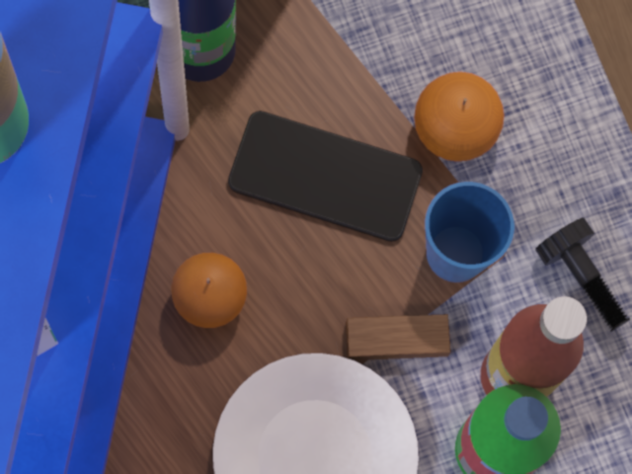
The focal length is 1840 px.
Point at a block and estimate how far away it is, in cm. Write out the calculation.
Location: (398, 337)
Opposite edges: (347, 339), (449, 335)
Apparent span = √((449 - 347)² + (339 - 335)²) = 102 px
Real span ≈ 8.2 cm
Distance from the camera = focal length × real span / apparent span = 1840 × 8.2 / 102 = 147.9 cm
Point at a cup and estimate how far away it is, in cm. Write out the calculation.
Location: (467, 230)
Opposite edges: (467, 181), (472, 276)
Apparent span = √((472 - 467)² + (276 - 181)²) = 95 px
Real span ≈ 7.6 cm
Distance from the camera = focal length × real span / apparent span = 1840 × 7.6 / 95 = 147.2 cm
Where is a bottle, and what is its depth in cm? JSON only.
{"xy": [509, 433], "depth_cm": 133.6}
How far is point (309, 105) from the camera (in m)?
1.55
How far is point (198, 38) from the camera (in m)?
1.45
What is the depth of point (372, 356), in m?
1.49
